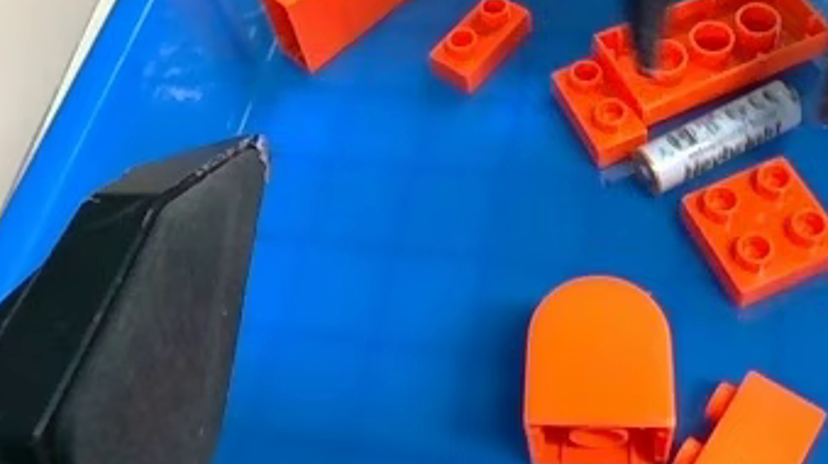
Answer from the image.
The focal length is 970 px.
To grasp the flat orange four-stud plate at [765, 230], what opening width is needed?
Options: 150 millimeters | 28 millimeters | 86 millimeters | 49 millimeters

28 millimeters

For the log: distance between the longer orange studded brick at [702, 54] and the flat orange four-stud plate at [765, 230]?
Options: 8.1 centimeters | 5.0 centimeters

5.0 centimeters

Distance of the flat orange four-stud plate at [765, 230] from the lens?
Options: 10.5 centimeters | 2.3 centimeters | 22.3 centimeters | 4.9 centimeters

22.3 centimeters

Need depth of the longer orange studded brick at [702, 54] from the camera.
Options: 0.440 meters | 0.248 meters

0.248 meters

